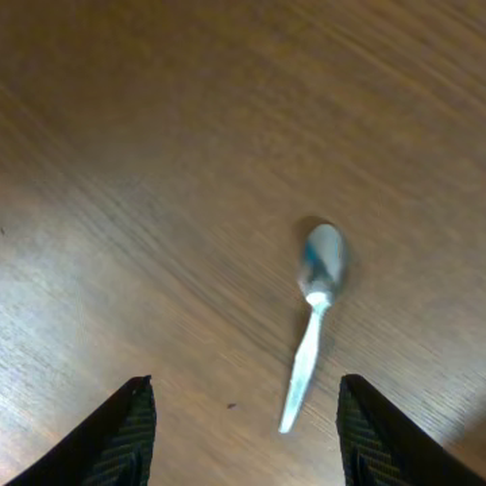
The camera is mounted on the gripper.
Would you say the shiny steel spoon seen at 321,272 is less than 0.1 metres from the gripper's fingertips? No
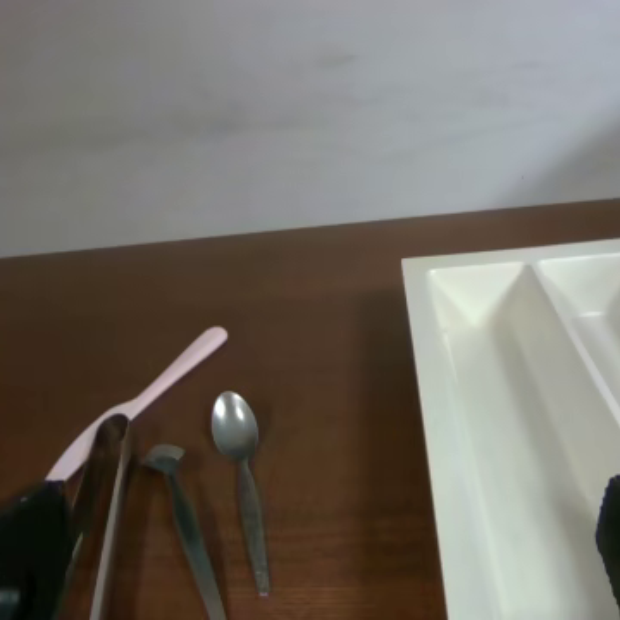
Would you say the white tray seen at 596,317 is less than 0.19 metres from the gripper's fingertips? No
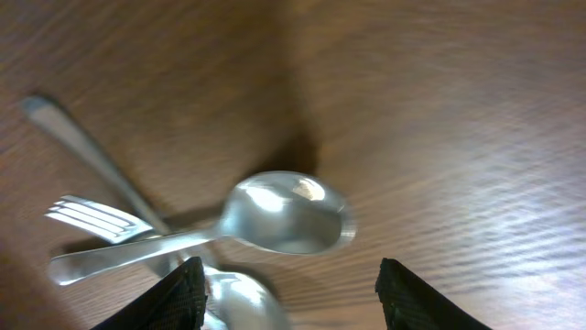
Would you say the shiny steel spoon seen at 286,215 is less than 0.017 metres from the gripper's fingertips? No
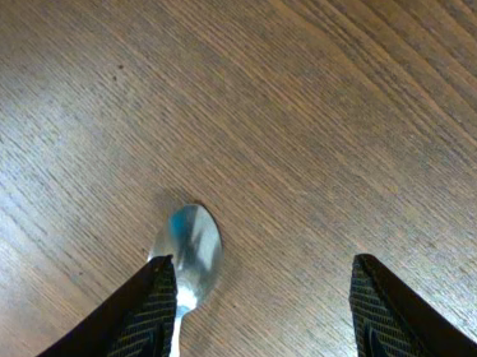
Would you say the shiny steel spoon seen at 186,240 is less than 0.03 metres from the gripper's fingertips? No
